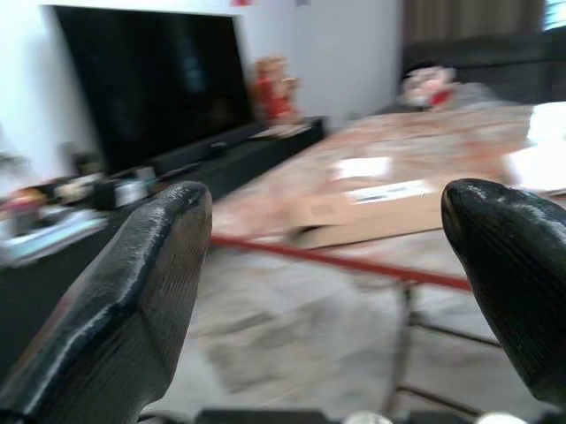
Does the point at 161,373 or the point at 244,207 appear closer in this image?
the point at 161,373

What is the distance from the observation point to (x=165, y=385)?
7.2 cm

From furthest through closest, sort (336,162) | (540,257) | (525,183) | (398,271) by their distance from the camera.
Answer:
(336,162) → (525,183) → (398,271) → (540,257)

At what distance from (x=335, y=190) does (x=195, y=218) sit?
51.0 centimetres

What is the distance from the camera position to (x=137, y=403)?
0.065 meters

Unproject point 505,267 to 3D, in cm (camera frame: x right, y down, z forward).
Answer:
(4.5, 1.2, 7.1)

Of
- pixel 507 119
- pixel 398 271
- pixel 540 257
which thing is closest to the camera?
pixel 540 257

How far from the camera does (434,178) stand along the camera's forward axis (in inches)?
20.80

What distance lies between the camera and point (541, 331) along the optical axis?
6.4cm

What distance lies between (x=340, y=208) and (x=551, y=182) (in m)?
0.274

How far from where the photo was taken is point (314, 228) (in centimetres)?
45.3

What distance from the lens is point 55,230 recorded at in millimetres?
945

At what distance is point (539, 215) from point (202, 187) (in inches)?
2.91

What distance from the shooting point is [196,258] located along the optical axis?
0.087 meters

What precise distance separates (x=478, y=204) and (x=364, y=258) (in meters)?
0.324

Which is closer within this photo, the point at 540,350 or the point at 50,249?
the point at 540,350

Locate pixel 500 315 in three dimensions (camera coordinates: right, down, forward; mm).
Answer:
(47, 24, 76)

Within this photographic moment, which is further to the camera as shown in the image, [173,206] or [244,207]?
[244,207]

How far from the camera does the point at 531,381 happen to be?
0.069 m

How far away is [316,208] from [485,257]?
413 mm

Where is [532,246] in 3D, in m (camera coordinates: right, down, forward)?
(0.045, 0.007, 0.064)

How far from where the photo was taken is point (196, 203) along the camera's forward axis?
3.33 inches

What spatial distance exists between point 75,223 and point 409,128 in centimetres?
93.0
